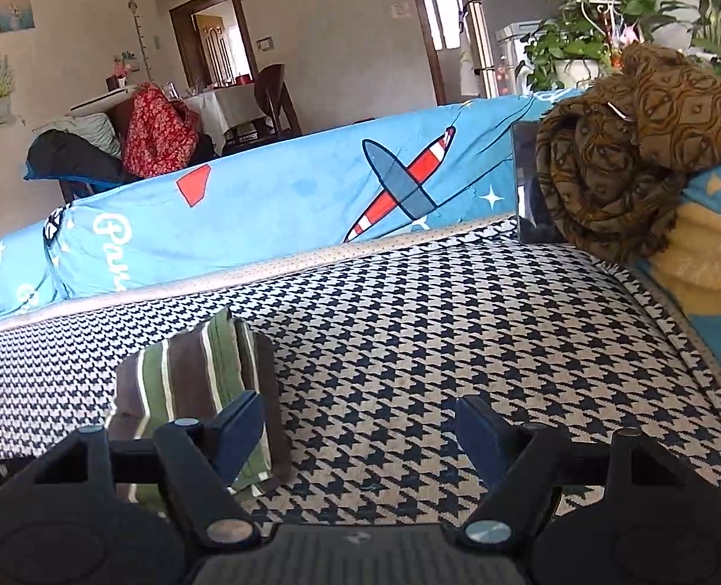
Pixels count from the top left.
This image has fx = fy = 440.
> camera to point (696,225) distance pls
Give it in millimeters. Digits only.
275
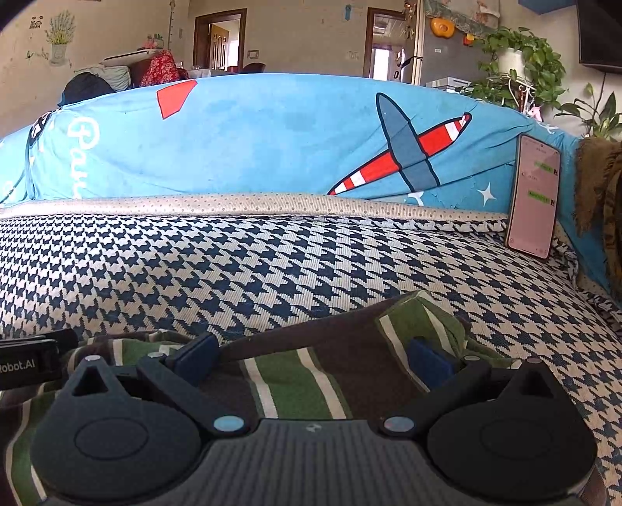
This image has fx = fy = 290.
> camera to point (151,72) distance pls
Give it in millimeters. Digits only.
1230
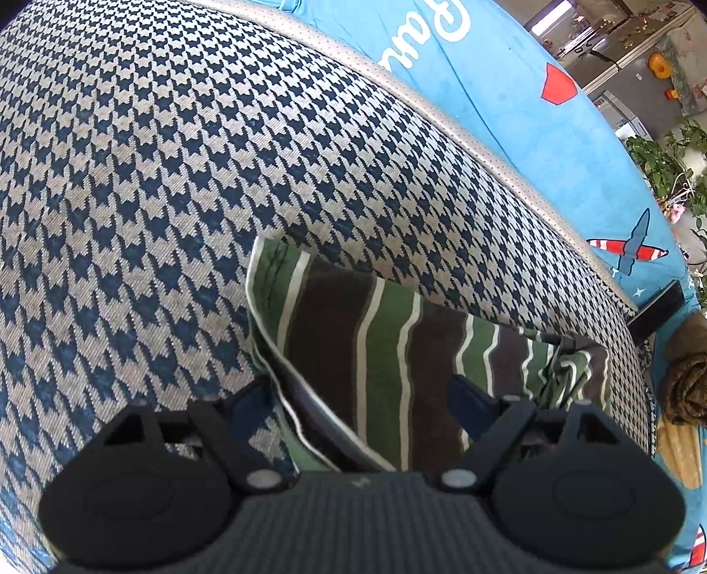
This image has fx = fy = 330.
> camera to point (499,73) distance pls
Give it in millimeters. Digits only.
307
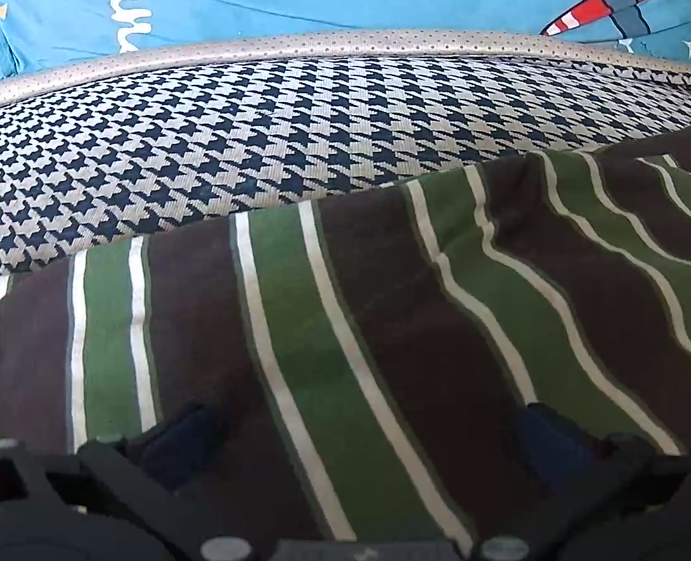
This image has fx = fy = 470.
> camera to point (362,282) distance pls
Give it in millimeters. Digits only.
175
